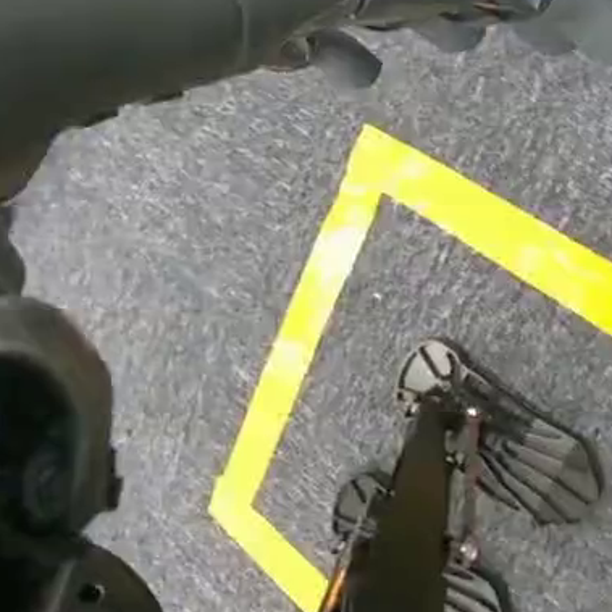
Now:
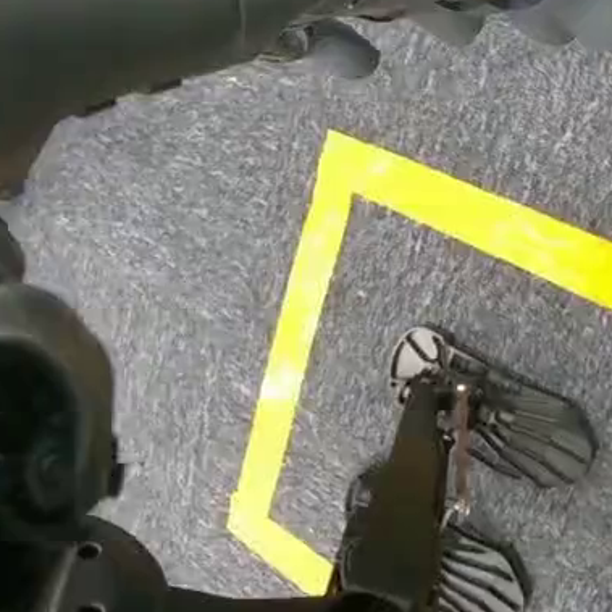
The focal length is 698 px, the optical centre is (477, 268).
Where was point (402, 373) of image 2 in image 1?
[411, 386]
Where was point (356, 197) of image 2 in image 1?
[384, 197]
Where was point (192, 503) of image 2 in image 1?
[176, 479]
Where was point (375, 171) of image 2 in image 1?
[408, 174]
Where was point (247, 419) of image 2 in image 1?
[242, 404]
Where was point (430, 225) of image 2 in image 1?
[458, 237]
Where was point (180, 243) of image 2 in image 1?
[195, 215]
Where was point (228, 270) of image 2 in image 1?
[242, 251]
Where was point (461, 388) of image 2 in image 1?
[471, 412]
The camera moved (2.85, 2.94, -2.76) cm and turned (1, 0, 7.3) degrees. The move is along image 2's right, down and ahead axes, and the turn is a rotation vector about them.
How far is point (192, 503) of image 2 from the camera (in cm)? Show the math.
Match in image 1: (176, 479)
Lens distortion: small
With the camera's turn undone = (176, 479) rotated by (-1, 0, -7.3) degrees = (204, 529)
Parallax in y = 529 - 503 = 26 px
Pixels from centre = 529 - 268 = 261 px
Depth = (focal length * move down - pixels from centre * move ahead) / parallax = (698 * 2.94 - 261 * (-2.76)) / 26 = (2052.12 - (-720.36)) / 26 = 2772.48 / 26 = 106.6 cm
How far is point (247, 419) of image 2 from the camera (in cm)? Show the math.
Match in image 1: (242, 404)
Lens distortion: small
With the camera's turn undone = (242, 404) rotated by (-1, 0, -7.3) degrees = (261, 446)
Parallax in y = 446 - 419 = 27 px
Pixels from centre = 446 - 268 = 178 px
Depth = (focal length * move down - pixels from centre * move ahead) / parallax = (698 * 2.94 - 178 * (-2.76)) / 27 = (2052.12 - (-491.28)) / 27 = 2543.4 / 27 = 94.2 cm
